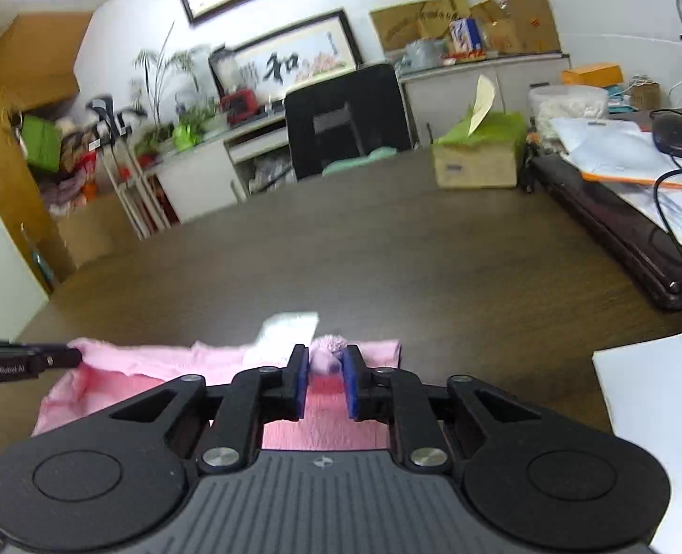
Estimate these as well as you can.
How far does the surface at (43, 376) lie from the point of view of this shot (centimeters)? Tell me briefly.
Maybe 31.3 cm.
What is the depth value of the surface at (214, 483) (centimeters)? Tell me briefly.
Close to 4.9 cm.
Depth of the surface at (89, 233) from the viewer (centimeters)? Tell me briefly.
147.2 cm from the camera.
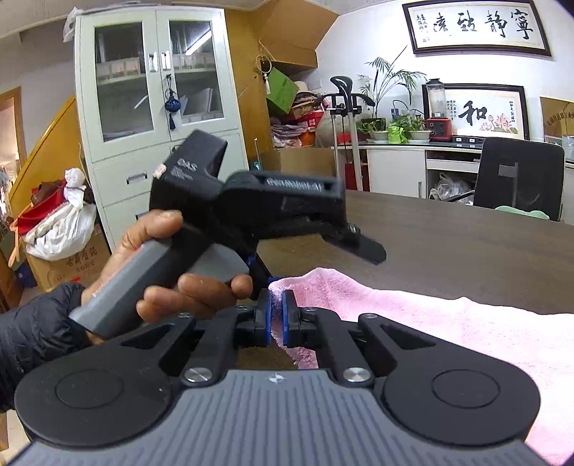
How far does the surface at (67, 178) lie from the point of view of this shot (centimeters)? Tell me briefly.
Maybe 93.4 cm.
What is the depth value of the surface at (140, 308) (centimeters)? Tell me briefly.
Close to 17.1 cm.
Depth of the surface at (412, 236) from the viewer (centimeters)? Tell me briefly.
42.7 cm from the camera.
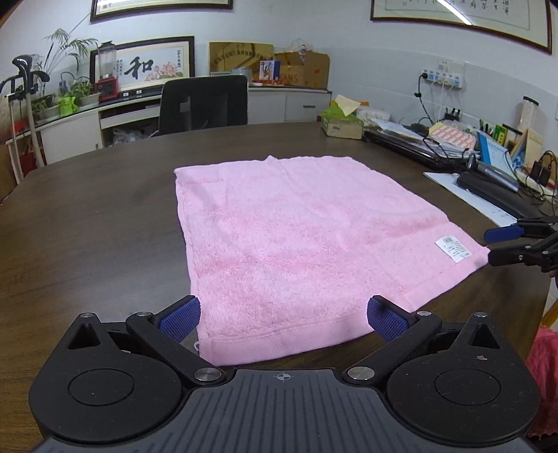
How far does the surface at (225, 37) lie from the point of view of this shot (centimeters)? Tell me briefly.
Maybe 168.8 cm.
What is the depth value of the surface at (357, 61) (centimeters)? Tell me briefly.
Close to 151.9 cm.
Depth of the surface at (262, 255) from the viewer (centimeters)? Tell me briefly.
22.8 cm from the camera.
